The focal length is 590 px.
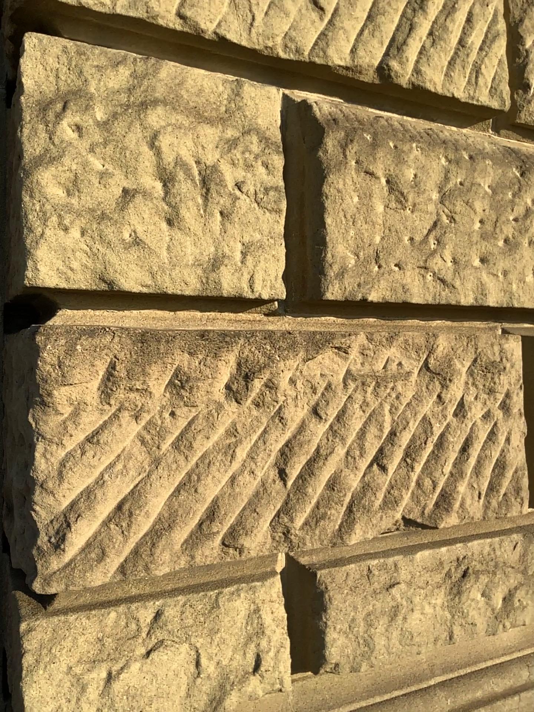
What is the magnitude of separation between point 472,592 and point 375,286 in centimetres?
75

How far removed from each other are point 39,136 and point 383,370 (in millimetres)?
810

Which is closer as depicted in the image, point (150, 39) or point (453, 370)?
point (150, 39)

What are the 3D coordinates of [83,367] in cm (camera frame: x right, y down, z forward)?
(-30, 3, 99)

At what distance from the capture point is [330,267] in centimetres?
124

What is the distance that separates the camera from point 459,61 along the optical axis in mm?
1434

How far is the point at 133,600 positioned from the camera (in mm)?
1077

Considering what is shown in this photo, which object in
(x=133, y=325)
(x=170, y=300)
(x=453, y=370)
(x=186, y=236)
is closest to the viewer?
(x=133, y=325)

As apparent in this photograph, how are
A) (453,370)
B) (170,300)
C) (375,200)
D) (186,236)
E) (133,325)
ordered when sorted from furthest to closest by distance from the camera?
(453,370), (375,200), (170,300), (186,236), (133,325)

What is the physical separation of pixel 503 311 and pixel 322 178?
0.57 metres

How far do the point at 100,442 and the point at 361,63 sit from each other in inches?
38.7

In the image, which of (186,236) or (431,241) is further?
(431,241)

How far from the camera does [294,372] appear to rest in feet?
3.88

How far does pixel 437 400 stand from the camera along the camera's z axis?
4.41 ft

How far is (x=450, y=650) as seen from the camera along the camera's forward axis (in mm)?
1413

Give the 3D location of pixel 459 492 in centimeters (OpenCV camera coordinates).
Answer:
(45, 33, 136)

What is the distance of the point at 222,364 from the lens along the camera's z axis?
1105 millimetres

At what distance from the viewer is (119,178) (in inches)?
41.1

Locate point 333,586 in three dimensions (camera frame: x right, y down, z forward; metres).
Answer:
(0.14, 0.50, 1.23)

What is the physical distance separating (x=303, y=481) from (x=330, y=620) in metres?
0.31

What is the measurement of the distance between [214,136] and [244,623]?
93cm

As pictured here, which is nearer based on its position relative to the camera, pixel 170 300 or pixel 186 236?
pixel 186 236

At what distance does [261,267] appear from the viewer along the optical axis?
1.17 m
